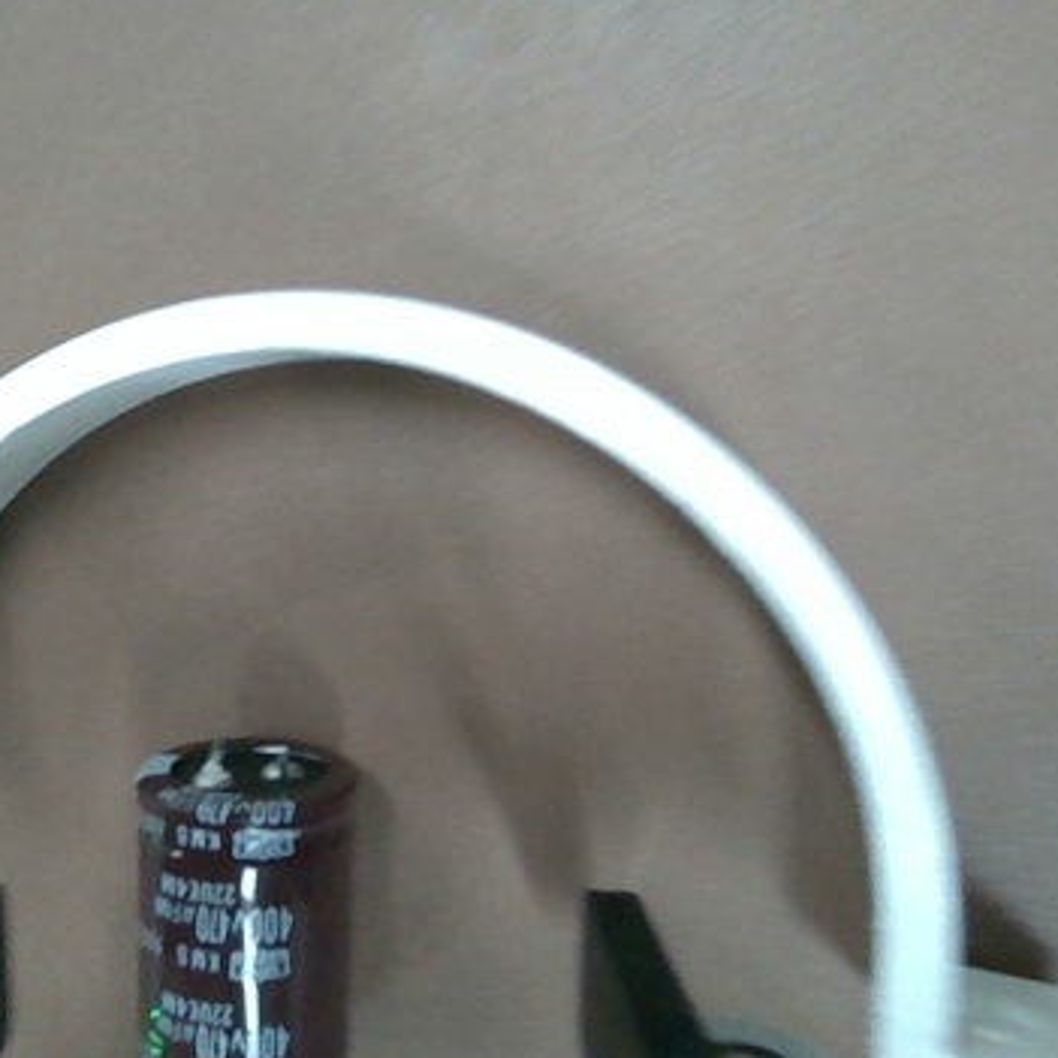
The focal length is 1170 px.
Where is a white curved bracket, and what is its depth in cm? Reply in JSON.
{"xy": [390, 330], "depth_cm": 14.0}
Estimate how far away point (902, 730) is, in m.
0.134
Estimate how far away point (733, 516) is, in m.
0.133
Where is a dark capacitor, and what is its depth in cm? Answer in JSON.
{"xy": [248, 932], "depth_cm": 14.7}
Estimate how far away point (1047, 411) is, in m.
0.142
